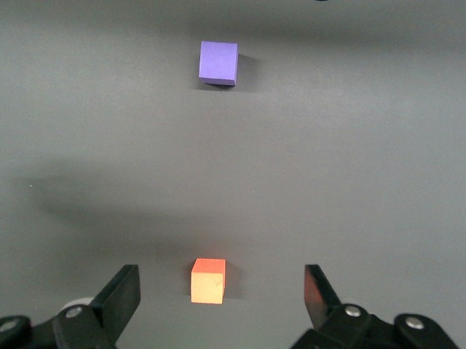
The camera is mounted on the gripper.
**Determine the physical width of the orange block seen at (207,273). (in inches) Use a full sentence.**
The width across the orange block seen at (207,273) works out to 2.5 in.

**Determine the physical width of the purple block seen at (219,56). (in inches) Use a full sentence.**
The width across the purple block seen at (219,56) works out to 2.5 in.

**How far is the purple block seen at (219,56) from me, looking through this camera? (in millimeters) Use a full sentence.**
The distance between the lens and the purple block seen at (219,56) is 479 mm.

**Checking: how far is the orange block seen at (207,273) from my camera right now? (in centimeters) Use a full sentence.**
The orange block seen at (207,273) has a depth from the camera of 53.2 cm.

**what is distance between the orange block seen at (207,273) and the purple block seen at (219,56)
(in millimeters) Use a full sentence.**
As the crow flies, the orange block seen at (207,273) to the purple block seen at (219,56) is 393 mm.

